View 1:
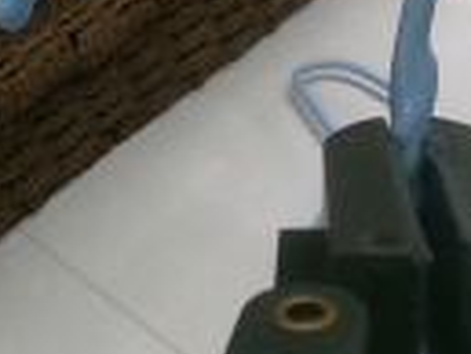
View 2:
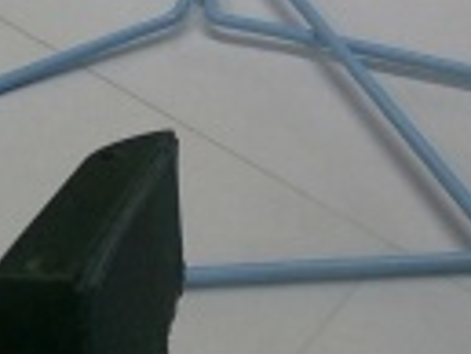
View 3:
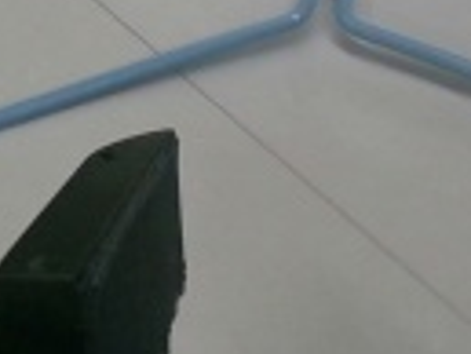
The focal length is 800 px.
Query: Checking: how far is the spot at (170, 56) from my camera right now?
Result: Maybe 20.4 cm.
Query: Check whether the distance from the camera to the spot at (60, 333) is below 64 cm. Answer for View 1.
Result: Yes.
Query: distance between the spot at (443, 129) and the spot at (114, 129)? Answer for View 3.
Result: My estimate is 8.1 cm.
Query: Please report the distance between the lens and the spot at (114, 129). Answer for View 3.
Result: Roughly 20.2 cm.
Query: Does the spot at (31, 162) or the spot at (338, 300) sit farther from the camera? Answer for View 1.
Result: The spot at (31, 162) is the farther one.
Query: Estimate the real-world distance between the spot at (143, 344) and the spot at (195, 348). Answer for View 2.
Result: I get 10.9 cm.
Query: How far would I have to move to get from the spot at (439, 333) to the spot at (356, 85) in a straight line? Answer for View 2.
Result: Best guess: 8.6 cm.
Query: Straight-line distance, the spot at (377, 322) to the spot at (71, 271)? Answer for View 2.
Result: ~12.8 cm
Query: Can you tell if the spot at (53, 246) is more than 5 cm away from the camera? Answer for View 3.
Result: Yes.
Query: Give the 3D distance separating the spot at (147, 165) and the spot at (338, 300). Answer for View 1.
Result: Estimated: 29.8 cm.
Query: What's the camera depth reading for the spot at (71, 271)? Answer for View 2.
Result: 7.2 cm, roughly.
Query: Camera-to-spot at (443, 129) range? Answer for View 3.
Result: It's about 18.6 cm away.
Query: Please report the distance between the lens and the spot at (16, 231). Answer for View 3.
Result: Around 19.4 cm.
